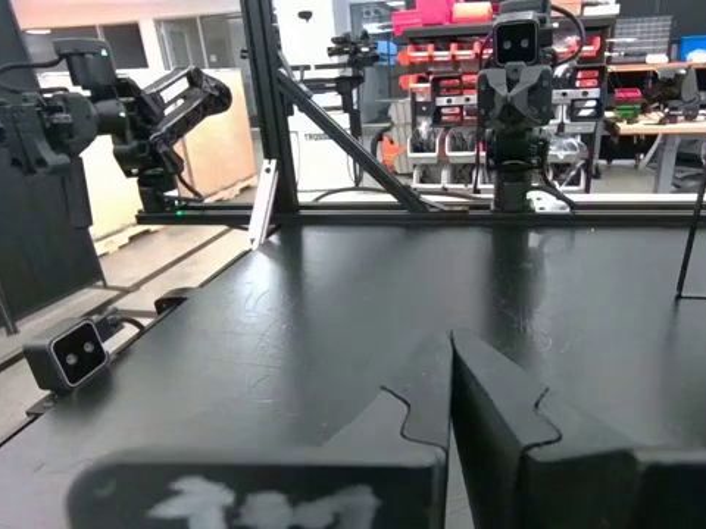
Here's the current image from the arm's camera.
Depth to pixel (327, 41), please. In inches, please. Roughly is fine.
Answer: Approx. 143 in
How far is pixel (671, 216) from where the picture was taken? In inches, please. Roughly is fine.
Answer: Approx. 25 in
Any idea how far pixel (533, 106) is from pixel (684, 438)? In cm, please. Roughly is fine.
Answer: Approx. 35 cm
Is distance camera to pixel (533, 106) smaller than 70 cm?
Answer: Yes
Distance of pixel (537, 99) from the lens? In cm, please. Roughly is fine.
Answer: Approx. 50 cm
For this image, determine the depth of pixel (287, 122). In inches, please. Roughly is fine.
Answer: Approx. 30 in
